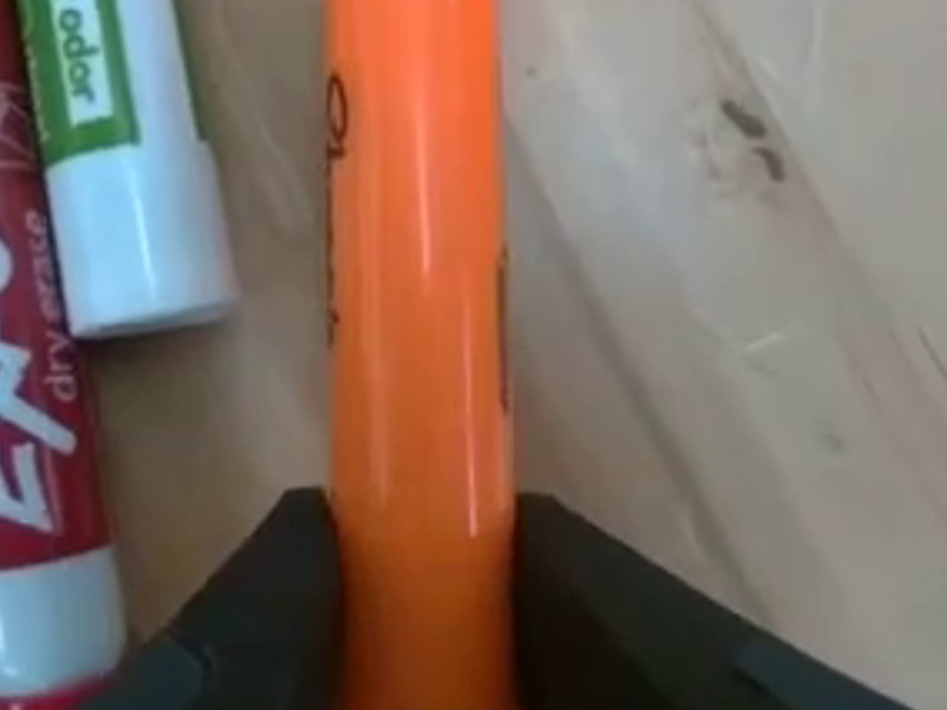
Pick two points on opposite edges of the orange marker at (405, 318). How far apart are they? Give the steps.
Physical size ≈ 1.5 cm
Endpoints: (333, 319), (503, 317)
Size in the image = √((503 - 333)² + (319 - 317)²) = 170 px
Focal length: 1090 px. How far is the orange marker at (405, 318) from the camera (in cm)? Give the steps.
Depth = focal length · physical size / size in the image = 1090 · 1.5 / 170 = 9.6 cm
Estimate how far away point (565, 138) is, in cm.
12.2
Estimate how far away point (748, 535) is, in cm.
11.9
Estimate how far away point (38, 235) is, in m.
0.11
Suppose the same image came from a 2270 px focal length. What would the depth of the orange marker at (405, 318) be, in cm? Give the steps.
Depth = focal length · physical size / size in the image = 2270 · 1.5 / 170 = 20.0 cm
